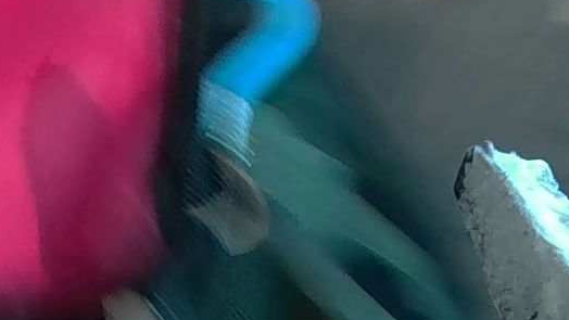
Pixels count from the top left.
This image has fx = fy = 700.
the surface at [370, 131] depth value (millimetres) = 265
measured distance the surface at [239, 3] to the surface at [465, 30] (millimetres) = 73
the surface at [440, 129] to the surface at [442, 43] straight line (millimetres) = 32
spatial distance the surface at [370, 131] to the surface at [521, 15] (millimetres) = 60
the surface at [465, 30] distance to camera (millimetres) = 242
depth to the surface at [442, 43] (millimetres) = 245
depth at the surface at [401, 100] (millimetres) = 258
